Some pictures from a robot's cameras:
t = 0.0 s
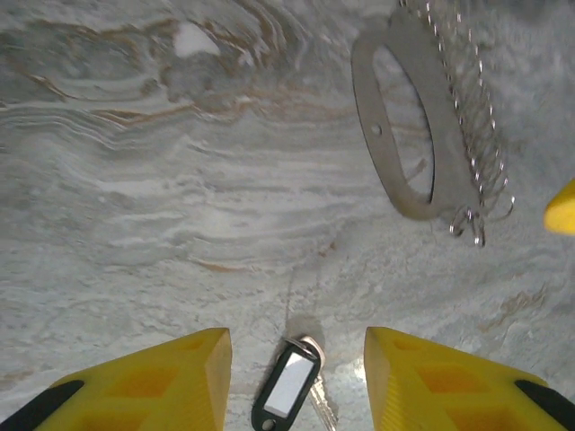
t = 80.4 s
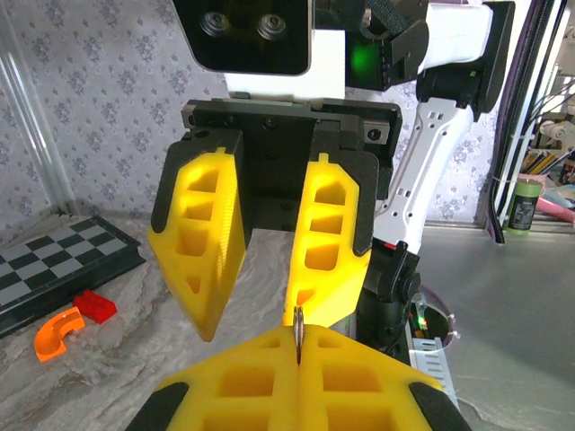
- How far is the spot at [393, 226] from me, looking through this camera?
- Roughly 43.3 cm.
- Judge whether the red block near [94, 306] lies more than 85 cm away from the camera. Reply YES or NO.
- NO.
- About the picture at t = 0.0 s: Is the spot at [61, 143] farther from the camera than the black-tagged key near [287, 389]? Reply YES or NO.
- NO.
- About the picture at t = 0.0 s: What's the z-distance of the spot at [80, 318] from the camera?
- Roughly 14.5 cm.
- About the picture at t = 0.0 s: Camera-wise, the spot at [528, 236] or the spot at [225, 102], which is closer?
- The spot at [225, 102].
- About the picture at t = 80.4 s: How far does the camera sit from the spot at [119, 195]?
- Roughly 87.9 cm.
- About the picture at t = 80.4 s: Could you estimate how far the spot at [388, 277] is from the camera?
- Roughly 42.6 cm.
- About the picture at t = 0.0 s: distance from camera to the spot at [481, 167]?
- Roughly 24.6 cm.
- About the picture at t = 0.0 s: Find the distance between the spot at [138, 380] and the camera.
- Roughly 7.1 cm.
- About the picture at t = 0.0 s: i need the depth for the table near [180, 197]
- Roughly 16.5 cm.
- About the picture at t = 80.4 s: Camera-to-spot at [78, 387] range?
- Roughly 44.1 cm.
